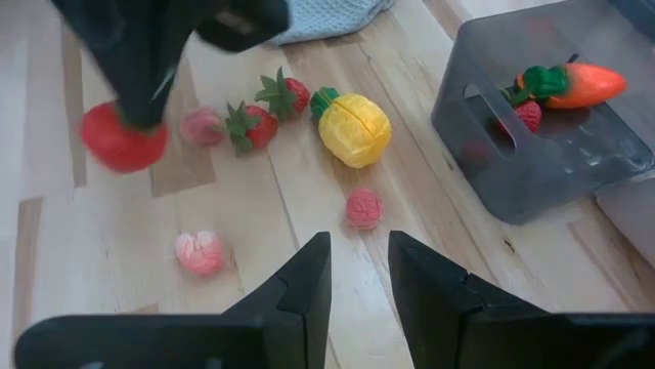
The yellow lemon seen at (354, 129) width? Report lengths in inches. About 1.8 inches.
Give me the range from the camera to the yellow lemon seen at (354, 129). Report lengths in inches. About 9.1 inches.
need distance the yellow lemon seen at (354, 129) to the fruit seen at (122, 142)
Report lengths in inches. About 5.5 inches.
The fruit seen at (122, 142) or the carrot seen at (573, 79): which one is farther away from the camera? The carrot.
